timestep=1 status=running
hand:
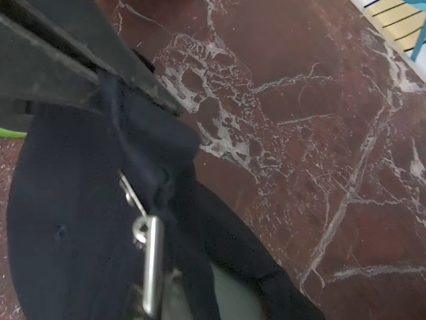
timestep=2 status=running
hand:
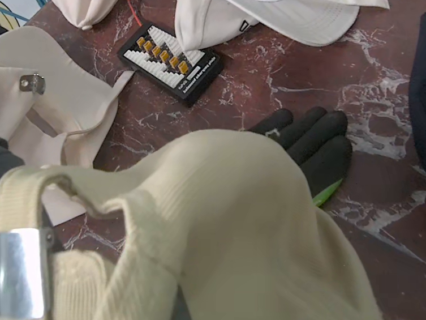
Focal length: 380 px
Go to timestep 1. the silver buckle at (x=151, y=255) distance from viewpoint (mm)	92
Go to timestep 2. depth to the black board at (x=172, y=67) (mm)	466
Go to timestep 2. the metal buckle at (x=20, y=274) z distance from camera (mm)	99
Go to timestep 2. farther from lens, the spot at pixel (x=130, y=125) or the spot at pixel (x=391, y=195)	spot at pixel (x=130, y=125)
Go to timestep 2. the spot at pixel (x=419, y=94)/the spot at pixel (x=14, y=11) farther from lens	spot at pixel (x=14, y=11)
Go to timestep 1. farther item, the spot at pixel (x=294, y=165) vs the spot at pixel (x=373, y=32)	spot at pixel (x=373, y=32)
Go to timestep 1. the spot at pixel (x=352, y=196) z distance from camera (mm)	425
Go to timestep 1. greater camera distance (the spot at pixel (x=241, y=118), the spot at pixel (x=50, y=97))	spot at pixel (x=241, y=118)
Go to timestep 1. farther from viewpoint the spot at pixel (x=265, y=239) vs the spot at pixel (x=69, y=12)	spot at pixel (x=265, y=239)
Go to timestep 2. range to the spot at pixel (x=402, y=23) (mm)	425
